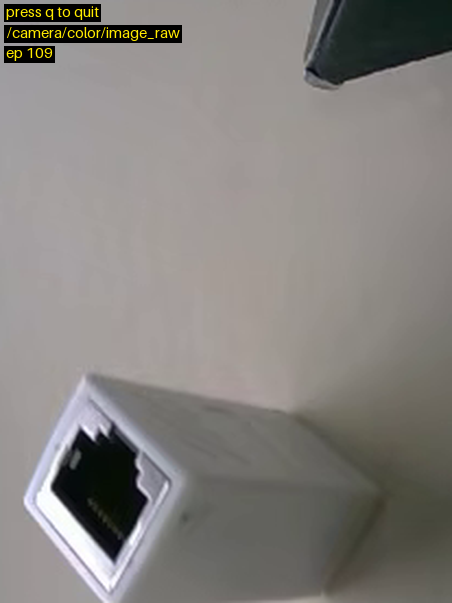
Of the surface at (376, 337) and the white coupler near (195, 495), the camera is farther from the surface at (376, 337).
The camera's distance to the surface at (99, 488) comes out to 10 centimeters.
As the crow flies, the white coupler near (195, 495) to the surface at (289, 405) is 4 centimeters.
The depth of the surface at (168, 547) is 9 centimeters.
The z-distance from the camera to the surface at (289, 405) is 12 centimeters.
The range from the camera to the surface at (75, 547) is 9 centimeters.
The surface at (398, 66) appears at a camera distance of 11 centimeters.
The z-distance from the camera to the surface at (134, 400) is 10 centimeters.
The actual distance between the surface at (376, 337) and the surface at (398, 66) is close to 3 centimeters.
